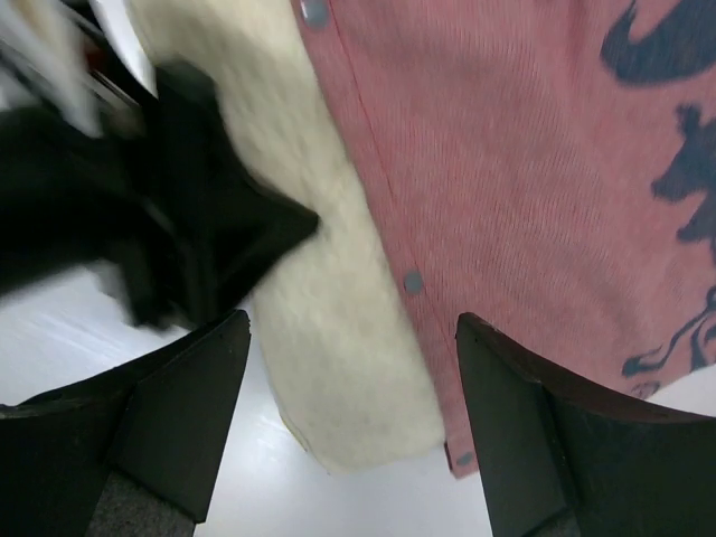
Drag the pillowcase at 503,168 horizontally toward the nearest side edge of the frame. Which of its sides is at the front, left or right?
right
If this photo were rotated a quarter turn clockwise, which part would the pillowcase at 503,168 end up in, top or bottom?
bottom
